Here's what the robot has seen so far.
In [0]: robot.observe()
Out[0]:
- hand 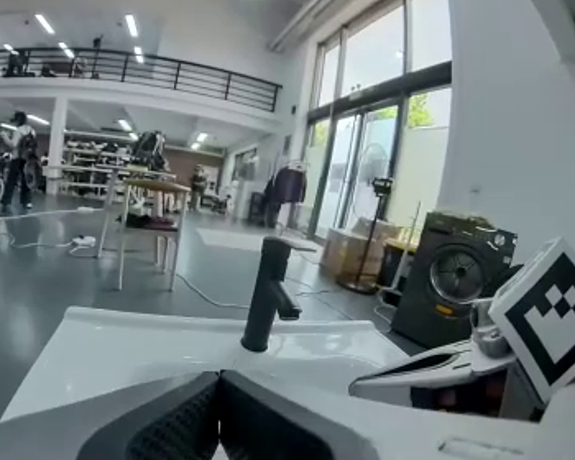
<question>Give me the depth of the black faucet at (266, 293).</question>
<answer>0.35 m.</answer>
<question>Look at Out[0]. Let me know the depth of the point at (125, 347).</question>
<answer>0.27 m.</answer>
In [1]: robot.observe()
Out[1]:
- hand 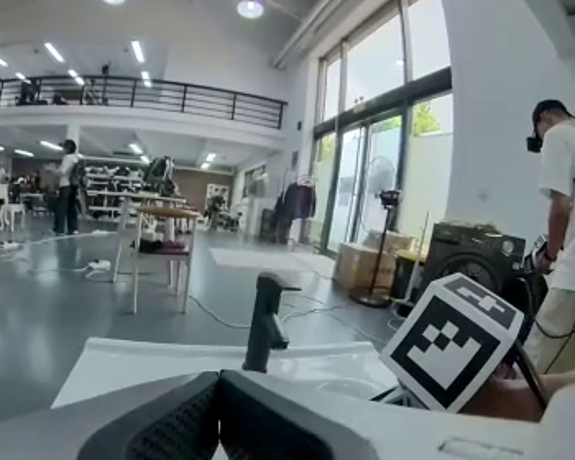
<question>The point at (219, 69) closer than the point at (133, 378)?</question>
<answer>No.</answer>
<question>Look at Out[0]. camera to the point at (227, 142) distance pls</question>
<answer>6.13 m.</answer>
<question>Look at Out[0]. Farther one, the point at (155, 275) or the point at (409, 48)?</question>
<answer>The point at (409, 48).</answer>
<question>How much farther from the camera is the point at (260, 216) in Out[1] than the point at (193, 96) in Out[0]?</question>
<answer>1.18 m.</answer>
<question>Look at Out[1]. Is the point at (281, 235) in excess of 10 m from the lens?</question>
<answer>No.</answer>
